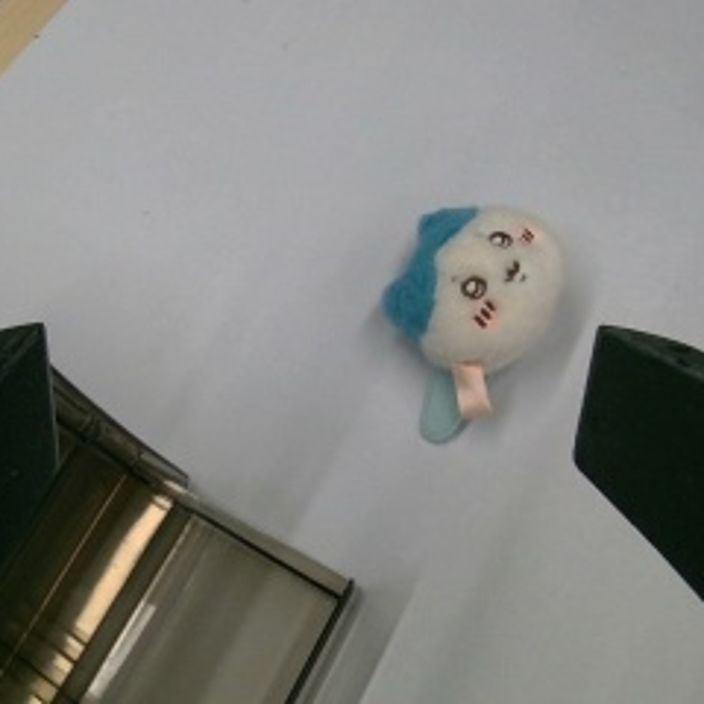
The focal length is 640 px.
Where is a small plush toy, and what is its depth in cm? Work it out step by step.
Pixel: (470, 297)
Edges: (395, 285), (524, 349)
Apparent span = √((524 - 395)² + (349 - 285)²) = 144 px
True span ≈ 4.8 cm
Depth = focal length · true span / apparent span = 640 · 4.8 / 144 = 21.3 cm
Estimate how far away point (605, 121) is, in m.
0.270
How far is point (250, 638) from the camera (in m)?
0.210
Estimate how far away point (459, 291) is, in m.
0.213
